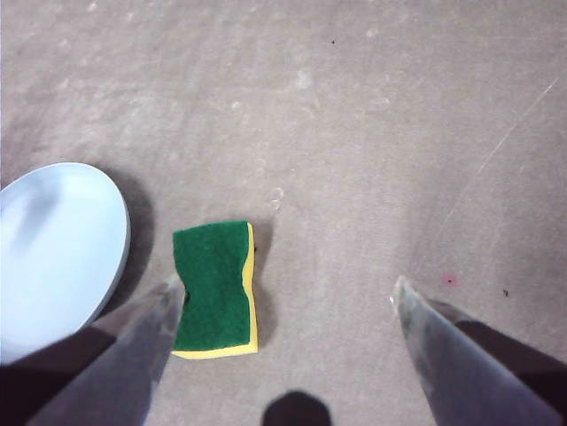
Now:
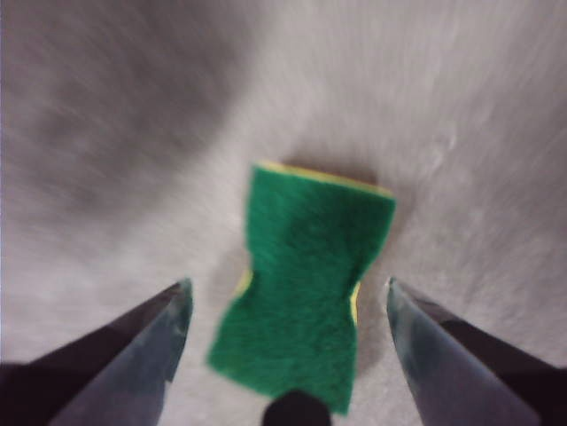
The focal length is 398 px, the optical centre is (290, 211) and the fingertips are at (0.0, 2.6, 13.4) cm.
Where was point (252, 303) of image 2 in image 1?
[187, 302]
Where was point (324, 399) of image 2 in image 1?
[234, 336]
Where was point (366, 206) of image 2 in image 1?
[233, 229]
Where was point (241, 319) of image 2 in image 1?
[184, 313]
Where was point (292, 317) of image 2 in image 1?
[208, 298]
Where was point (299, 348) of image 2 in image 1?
[214, 312]
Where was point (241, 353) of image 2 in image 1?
[184, 330]
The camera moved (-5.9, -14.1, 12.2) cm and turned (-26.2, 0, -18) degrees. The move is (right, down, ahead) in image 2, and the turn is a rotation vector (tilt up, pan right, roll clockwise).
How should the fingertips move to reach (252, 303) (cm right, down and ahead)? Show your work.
Match in image 1: (187, 302)
Lens distortion: small
Corrected for the turn = (187, 302) rotated by (26.2, 0, 18) degrees = (191, 82)
Shift in y = 82 - 303 = -221 px
Pixels from centre = 82 - 211 = -129 px
Depth = (focal length * move down - pixels from centre * move ahead) / shift = (398 * (-14.1) - (-129) * 12.2) / (-221) = (-5611.8 - (-1573.8)) / (-221) = -4038 / (-221) = 18.3 cm
Right of the camera = (x - centre x) * depth / focal length = (252 - 290) * 18.3 / 398 = -1.7 cm
Down from the camera = (y - centre y) * depth / focal length = (303 - 211) * 18.3 / 398 = 4.2 cm
From the fingertips = (right, down, depth) - fingertips = (-1.7, 4.2, 18.3) - (0.0, 2.6, 13.4) = (-1.7, 1.6, 4.9) cm
Between the fingers? no
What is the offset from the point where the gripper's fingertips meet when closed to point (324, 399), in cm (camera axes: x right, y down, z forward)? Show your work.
Match in image 1: (234, 336)
Lens distortion: small
Corrected for the turn = (234, 336) rotated by (26.2, 0, 18) degrees = (229, 130)
Shift in y = 130 - 399 = -269 px
Pixels from centre = 130 - 211 = -81 px
Depth = (focal length * move down - pixels from centre * move ahead) / shift = (398 * (-14.1) - (-81) * 12.2) / (-269) = (-5611.8 - (-988.2)) / (-269) = -4623.6 / (-269) = 17.2 cm
Right of the camera = (x - centre x) * depth / focal length = (324 - 290) * 17.2 / 398 = 1.5 cm
Down from the camera = (y - centre y) * depth / focal length = (399 - 211) * 17.2 / 398 = 8.1 cm
From the fingertips = (right, down, depth) - fingertips = (1.5, 8.1, 17.2) - (0.0, 2.6, 13.4) = (1.5, 5.5, 3.8) cm
Between the fingers? no
